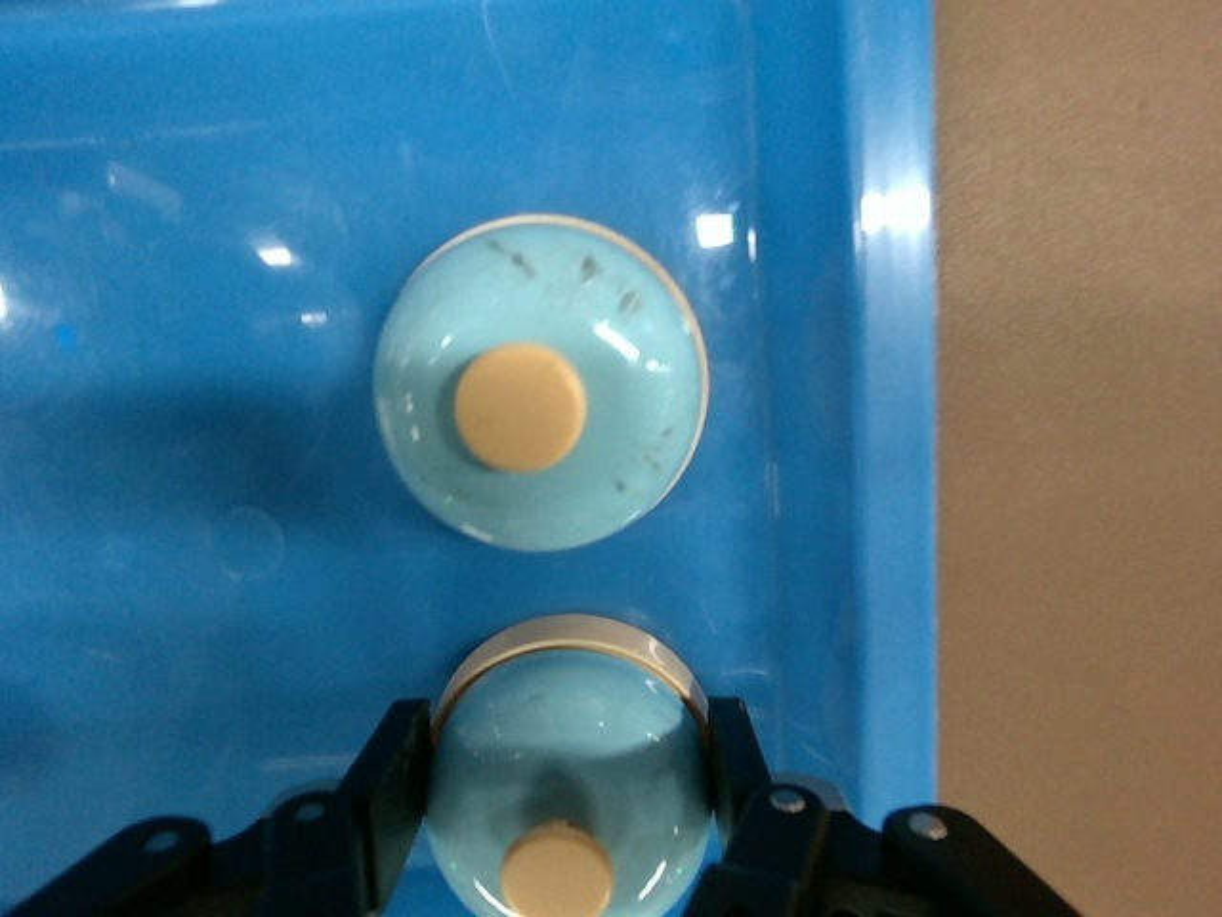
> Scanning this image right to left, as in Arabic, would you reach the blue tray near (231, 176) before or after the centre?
after
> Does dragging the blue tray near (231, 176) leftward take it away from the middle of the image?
yes
